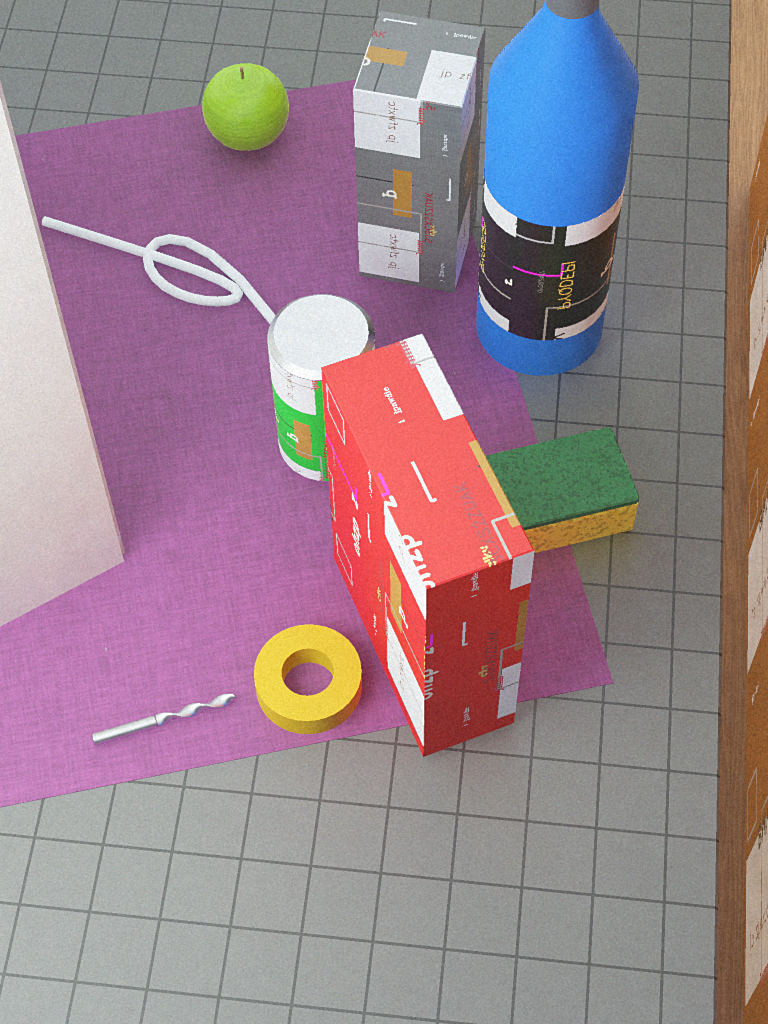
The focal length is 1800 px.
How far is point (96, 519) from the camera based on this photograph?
1106 millimetres

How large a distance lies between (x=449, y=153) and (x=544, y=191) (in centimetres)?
10.0

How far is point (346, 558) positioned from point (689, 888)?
0.284 meters

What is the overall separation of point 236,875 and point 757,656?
0.891 meters

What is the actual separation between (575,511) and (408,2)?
50.9 cm

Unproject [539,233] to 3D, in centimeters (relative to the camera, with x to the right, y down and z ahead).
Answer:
(9.6, -17.1, 110.9)

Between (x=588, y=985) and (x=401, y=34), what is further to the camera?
(x=401, y=34)

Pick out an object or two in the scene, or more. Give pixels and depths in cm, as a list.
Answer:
- can [298, 375]: 109.0 cm
- box [426, 543]: 92.2 cm

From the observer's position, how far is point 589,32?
3.305 feet

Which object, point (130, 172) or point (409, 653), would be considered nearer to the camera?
point (409, 653)

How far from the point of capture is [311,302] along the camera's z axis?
1115 millimetres

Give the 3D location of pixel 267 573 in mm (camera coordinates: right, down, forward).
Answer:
(-75, 39, 1155)

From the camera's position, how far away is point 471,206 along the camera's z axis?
126.5 cm

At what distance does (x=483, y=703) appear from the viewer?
1.055 metres

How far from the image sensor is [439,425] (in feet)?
3.151

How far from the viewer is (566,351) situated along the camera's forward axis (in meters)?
1.214

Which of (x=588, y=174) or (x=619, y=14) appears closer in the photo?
(x=588, y=174)

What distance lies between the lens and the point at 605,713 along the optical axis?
3.613 ft
